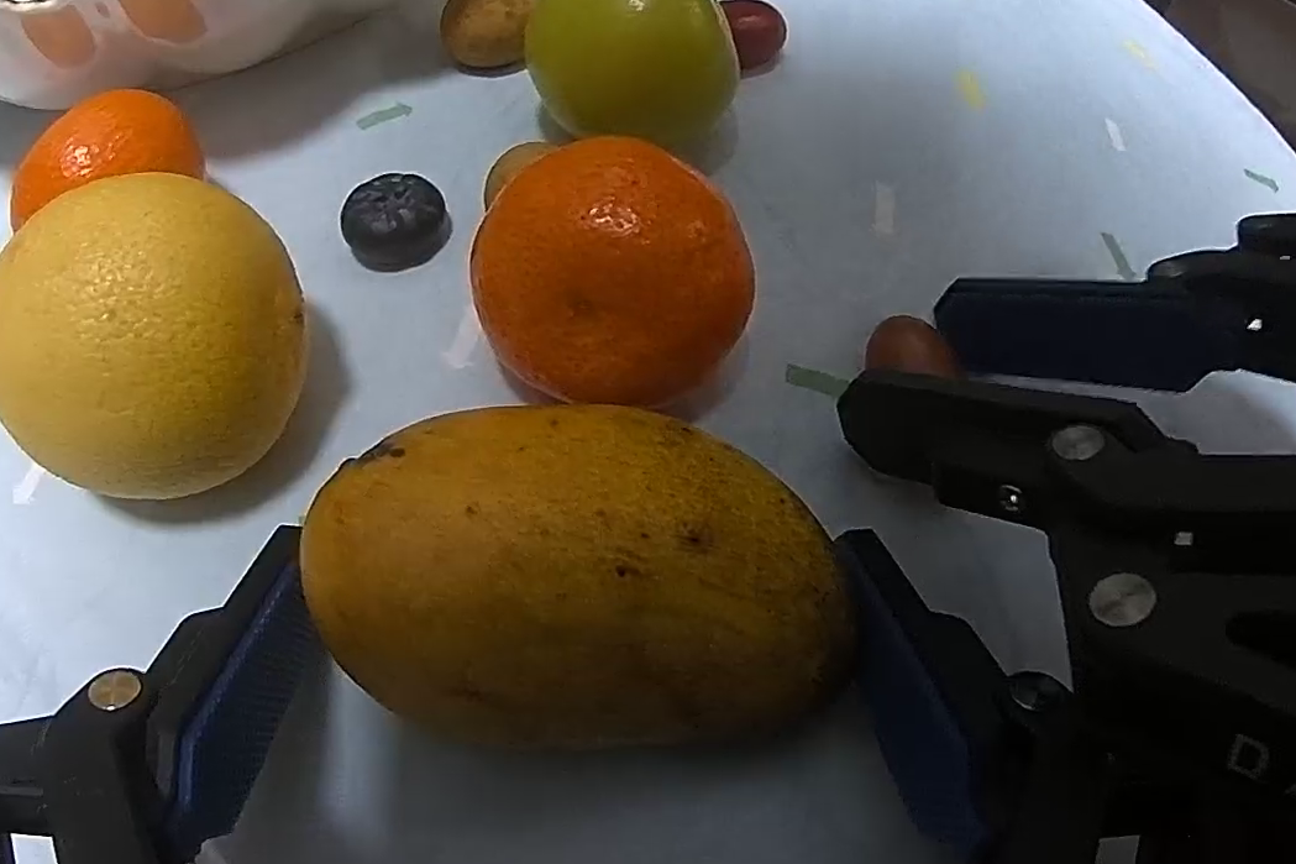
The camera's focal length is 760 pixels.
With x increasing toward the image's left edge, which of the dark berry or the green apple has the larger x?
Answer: the dark berry
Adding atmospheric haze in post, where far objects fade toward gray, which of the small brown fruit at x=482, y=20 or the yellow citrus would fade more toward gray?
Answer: the small brown fruit
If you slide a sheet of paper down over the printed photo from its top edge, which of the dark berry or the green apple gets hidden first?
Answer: the green apple
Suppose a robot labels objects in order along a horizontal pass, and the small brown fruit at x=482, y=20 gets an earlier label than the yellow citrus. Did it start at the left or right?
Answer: right
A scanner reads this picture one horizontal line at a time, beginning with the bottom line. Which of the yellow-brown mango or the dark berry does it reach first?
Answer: the yellow-brown mango
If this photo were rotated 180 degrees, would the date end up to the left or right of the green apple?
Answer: left
